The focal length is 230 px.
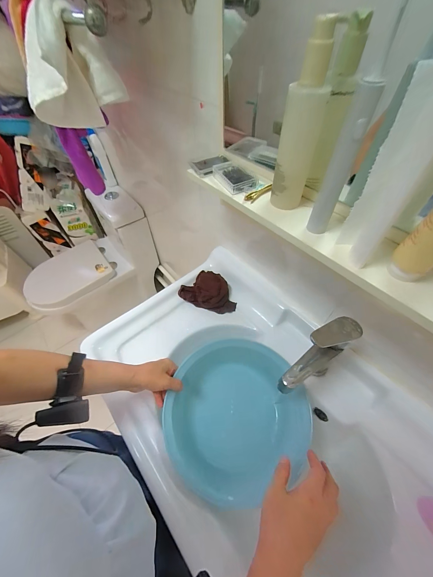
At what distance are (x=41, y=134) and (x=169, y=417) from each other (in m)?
1.706

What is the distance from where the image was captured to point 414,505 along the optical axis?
0.391 metres

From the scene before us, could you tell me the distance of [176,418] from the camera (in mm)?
478

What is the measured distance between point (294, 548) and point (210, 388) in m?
0.306

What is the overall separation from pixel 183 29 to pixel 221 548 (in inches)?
35.57

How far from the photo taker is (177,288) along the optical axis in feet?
2.138

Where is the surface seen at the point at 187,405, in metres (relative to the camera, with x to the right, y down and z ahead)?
(-0.062, 0.250, 0.499)

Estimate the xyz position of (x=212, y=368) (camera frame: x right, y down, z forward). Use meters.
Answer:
(-0.010, 0.192, 0.558)

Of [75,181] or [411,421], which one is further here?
[75,181]

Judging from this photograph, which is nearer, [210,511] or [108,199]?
[210,511]

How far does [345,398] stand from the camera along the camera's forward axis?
0.490 m

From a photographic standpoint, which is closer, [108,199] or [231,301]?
[231,301]

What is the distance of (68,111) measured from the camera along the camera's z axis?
46.0 cm

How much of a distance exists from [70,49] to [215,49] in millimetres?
276

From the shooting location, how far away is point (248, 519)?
396mm

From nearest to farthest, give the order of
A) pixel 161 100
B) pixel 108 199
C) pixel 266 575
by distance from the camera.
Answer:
pixel 266 575 → pixel 161 100 → pixel 108 199

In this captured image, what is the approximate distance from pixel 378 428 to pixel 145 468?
44.6 centimetres

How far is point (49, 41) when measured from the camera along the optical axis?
1.238 ft

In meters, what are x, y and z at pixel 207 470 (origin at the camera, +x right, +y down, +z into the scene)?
(-0.017, 0.346, 0.444)

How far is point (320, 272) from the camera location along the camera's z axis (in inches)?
20.41

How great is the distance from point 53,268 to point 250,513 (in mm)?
1687

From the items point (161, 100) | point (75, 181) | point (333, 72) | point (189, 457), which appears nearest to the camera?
point (333, 72)

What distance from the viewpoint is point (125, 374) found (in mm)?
408
